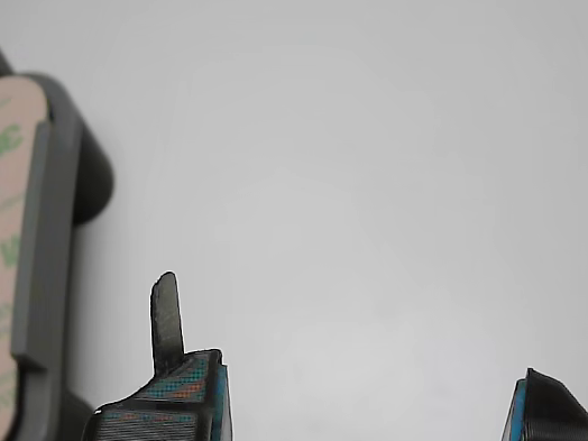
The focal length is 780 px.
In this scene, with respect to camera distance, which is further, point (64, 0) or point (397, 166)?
point (64, 0)

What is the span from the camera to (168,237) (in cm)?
32.9

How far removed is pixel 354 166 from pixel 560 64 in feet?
0.371

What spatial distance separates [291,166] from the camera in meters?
0.335

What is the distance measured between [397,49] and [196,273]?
0.462 ft

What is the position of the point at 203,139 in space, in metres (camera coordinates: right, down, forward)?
(-0.041, -0.037, 0.349)

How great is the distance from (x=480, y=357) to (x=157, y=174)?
163mm

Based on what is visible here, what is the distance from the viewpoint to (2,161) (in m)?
0.284

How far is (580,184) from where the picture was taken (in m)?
0.310

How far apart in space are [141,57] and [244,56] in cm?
5.4

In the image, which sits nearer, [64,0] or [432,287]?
[432,287]

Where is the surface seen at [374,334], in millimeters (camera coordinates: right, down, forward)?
(31, 44, 295)

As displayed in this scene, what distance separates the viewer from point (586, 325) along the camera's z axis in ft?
0.925

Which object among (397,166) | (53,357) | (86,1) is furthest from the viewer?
(86,1)

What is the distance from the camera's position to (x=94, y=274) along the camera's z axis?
32.6cm

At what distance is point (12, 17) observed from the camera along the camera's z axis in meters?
0.414

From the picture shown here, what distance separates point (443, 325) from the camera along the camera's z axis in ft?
0.959

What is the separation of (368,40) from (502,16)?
6.9cm

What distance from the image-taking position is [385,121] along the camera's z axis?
0.339m

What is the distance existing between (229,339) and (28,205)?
0.317 feet

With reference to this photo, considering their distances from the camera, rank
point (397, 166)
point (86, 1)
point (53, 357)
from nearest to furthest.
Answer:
1. point (53, 357)
2. point (397, 166)
3. point (86, 1)

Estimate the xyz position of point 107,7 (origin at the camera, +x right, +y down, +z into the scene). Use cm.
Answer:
(-10.3, -11.8, 40.2)

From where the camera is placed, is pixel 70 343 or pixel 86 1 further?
pixel 86 1
